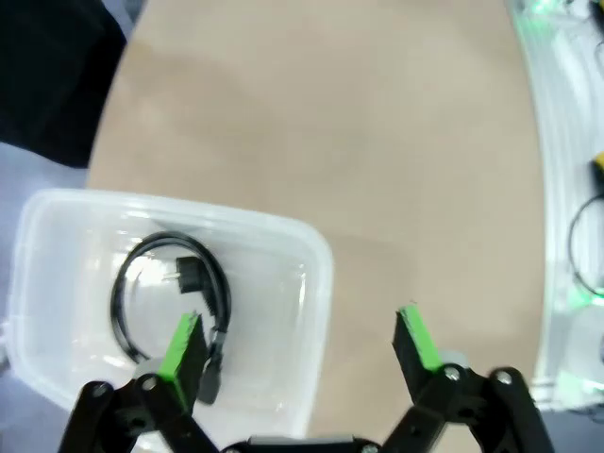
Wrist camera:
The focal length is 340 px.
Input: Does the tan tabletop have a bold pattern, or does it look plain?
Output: It looks plain
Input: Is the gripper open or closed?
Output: The gripper is open, with its two fingers spread wide apart.
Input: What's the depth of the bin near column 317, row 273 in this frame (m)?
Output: Its depth is about 0.25 m.
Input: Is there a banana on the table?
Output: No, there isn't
